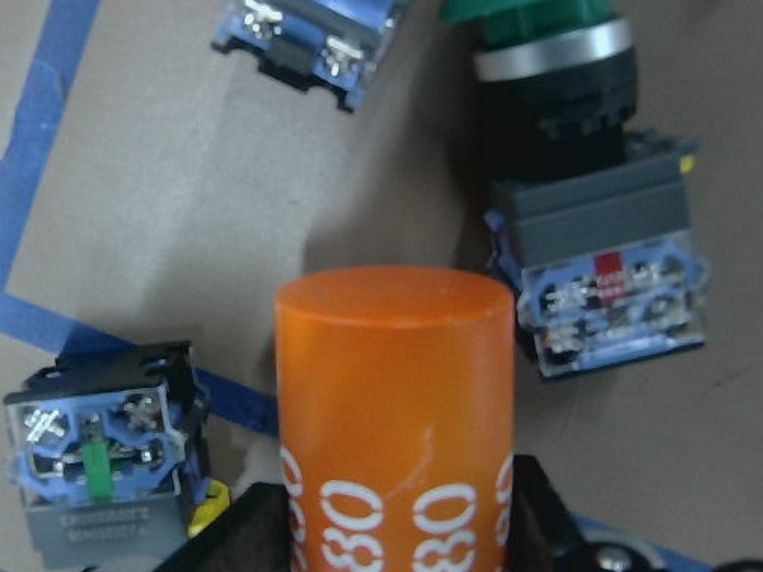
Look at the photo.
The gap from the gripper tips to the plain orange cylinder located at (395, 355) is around 2.5 inches.
